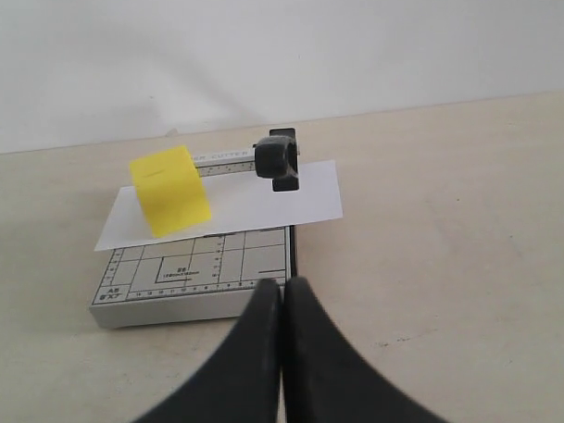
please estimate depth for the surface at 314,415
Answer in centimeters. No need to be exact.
~6 centimeters.

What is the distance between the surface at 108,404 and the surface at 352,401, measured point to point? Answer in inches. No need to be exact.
~14 inches.

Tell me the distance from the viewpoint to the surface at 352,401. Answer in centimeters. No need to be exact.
~7 centimeters.

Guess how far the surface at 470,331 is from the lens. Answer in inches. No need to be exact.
~15 inches.

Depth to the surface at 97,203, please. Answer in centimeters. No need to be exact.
~60 centimeters.

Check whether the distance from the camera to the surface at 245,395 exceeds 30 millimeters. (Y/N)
Y.

